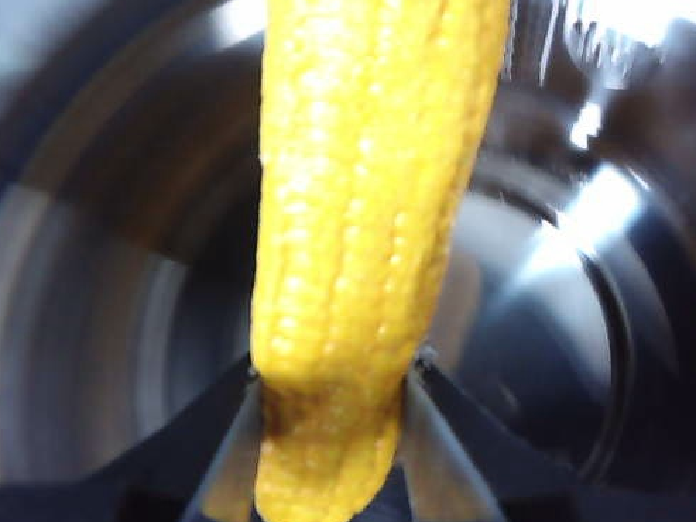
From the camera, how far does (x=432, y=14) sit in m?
0.092

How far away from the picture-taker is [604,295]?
208 millimetres

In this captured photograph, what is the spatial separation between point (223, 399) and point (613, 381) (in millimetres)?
151

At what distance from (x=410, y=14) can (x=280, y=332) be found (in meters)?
0.055

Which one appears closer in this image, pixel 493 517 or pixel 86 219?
pixel 493 517

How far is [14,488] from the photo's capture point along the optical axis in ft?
0.245

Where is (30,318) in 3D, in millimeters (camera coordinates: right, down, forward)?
(-80, 14, 161)

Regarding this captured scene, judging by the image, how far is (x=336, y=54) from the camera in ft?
0.304

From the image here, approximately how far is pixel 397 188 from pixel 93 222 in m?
0.105

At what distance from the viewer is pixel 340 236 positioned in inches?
3.99

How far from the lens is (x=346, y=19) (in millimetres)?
91

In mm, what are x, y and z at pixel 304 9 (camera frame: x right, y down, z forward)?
(-6, -37, 93)

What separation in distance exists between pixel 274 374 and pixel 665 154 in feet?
0.413

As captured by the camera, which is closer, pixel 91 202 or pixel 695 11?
pixel 695 11

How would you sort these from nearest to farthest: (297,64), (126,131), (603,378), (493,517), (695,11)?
(493,517) → (297,64) → (695,11) → (126,131) → (603,378)

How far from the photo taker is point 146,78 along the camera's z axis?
165 millimetres

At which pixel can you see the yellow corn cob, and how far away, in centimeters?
(370,193), 9.9 centimeters

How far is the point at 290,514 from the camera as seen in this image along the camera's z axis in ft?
0.417
